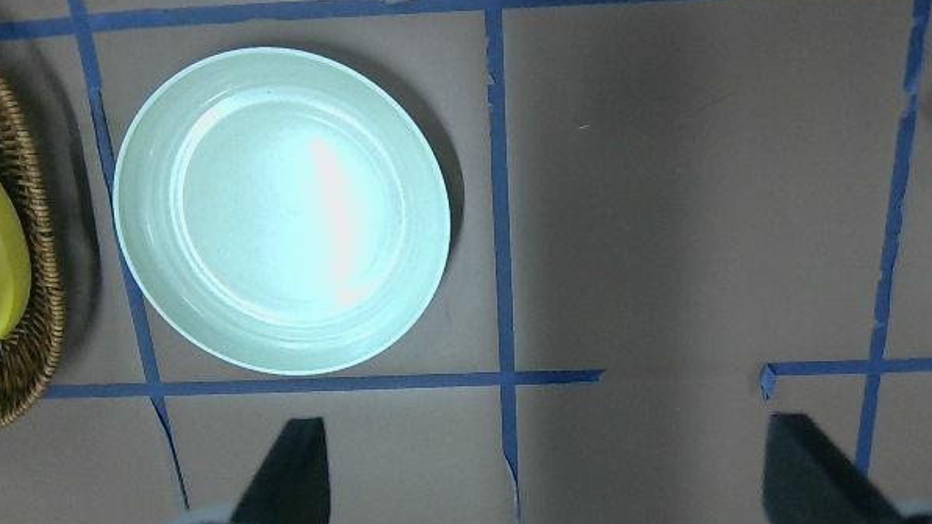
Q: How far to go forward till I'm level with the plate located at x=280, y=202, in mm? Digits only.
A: 292
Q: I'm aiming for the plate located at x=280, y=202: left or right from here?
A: left
